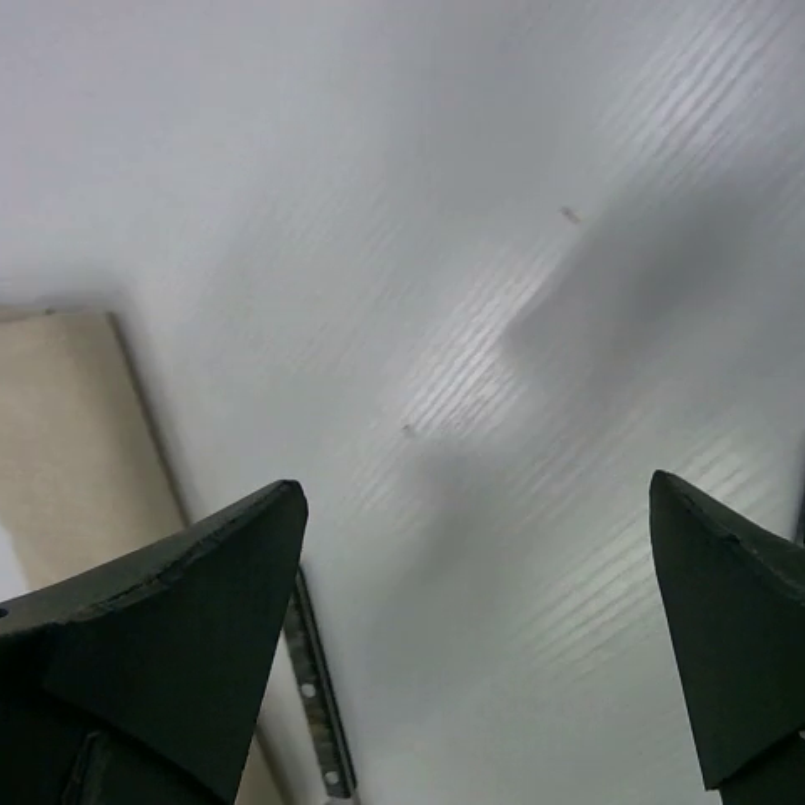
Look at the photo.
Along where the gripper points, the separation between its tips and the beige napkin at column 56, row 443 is 2.8 inches.
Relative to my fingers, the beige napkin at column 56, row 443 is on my left.
